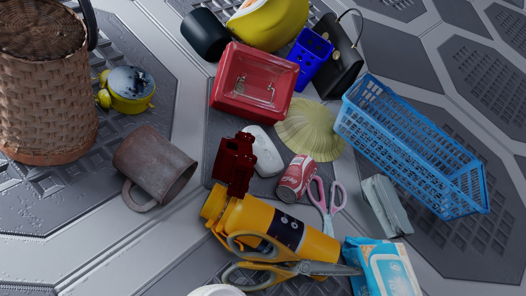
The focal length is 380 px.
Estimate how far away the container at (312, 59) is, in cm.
90.3
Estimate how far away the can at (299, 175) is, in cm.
73.1
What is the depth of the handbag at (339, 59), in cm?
92.2
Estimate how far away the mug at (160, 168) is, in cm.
60.9
